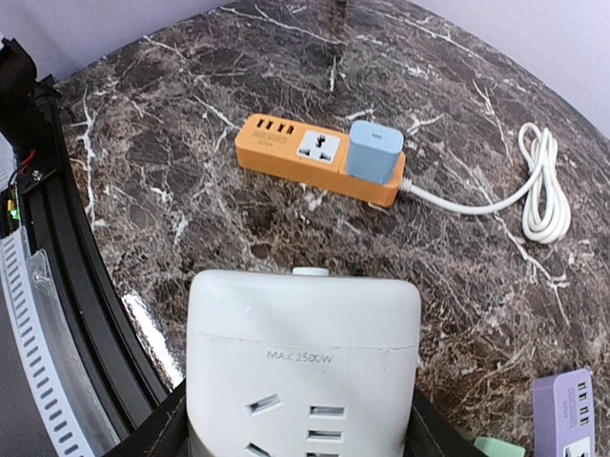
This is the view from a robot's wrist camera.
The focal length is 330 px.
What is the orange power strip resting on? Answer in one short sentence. The orange power strip is resting on a dark marble-patterned surface.
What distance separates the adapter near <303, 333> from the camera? ~6.6 cm.
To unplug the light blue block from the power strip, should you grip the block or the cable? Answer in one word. Block
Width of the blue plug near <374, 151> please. ~3.9 cm.
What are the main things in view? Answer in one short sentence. There is a white adapter marked MAX 2500W, an orange power strip with a blue plug and a coiled white cable, part of a purple object, and part of a green object on a marbled surface.
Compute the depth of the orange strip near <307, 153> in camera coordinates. ~29.0 cm.
